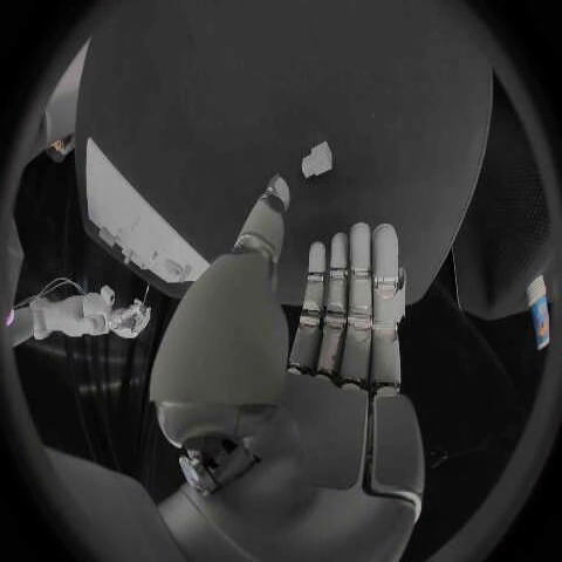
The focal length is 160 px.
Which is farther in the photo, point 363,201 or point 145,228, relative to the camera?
point 145,228

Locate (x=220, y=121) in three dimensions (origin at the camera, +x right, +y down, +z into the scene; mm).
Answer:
(-61, -130, 121)

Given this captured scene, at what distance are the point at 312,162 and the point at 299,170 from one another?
33 mm

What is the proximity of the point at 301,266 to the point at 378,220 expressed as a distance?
15.6cm

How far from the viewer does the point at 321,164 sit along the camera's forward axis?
0.122 meters

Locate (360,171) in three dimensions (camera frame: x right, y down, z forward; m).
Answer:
(0.081, -0.092, 0.137)

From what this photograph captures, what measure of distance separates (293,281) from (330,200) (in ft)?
0.645

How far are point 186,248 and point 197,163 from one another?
0.676 feet

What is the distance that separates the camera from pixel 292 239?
0.801ft

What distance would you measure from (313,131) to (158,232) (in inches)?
13.79

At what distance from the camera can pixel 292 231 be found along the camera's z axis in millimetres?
230

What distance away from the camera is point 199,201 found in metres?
0.212

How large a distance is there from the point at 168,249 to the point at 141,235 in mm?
85

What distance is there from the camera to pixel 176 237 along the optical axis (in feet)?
0.961

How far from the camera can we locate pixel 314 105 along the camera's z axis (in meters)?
0.101

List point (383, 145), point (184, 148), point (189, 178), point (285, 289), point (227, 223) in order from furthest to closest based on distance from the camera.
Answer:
point (285, 289)
point (227, 223)
point (189, 178)
point (184, 148)
point (383, 145)

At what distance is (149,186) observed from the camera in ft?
0.625

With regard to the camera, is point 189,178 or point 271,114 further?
point 189,178

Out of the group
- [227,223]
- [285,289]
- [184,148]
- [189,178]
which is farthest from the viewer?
[285,289]

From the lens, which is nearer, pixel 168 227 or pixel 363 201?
pixel 363 201

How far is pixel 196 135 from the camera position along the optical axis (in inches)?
5.20

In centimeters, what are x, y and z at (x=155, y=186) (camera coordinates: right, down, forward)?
(-20.6, -12.4, 19.1)

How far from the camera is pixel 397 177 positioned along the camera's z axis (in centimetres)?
12.6
